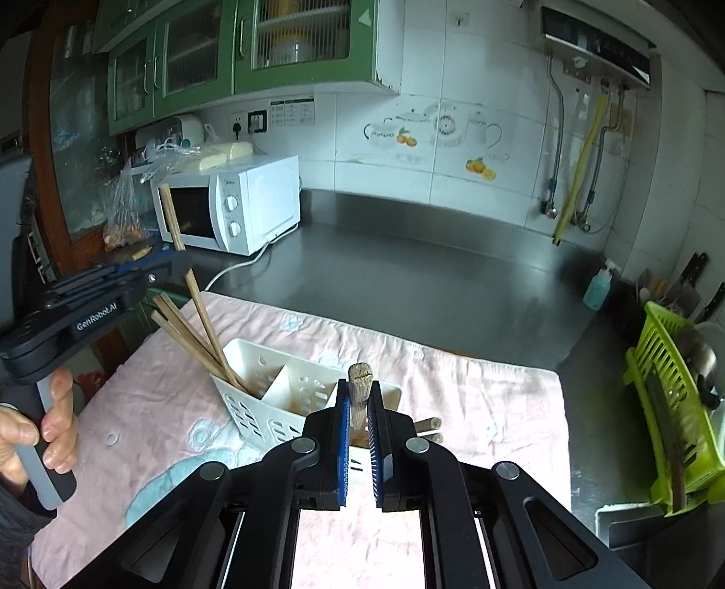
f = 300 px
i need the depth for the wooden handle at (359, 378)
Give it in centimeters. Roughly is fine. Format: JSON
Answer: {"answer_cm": 12}
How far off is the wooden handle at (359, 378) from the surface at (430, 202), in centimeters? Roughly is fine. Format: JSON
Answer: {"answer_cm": 89}
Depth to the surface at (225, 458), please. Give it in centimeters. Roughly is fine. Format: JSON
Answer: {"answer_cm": 31}
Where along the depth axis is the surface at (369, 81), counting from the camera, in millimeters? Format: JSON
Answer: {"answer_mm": 505}
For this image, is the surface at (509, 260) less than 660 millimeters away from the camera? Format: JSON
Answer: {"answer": false}
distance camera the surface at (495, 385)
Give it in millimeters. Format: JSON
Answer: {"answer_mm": 445}
